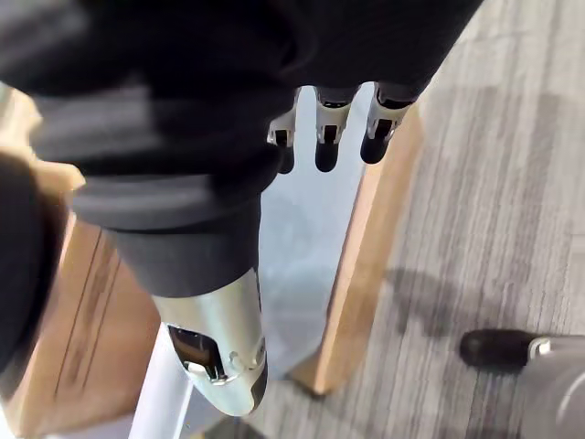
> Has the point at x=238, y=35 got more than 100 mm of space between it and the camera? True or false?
false
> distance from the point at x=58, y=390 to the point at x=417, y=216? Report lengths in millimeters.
~609 mm
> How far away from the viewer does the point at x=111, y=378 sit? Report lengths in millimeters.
~170 mm
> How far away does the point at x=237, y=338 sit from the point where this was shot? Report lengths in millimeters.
~70 mm
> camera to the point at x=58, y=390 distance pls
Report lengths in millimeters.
~151 mm
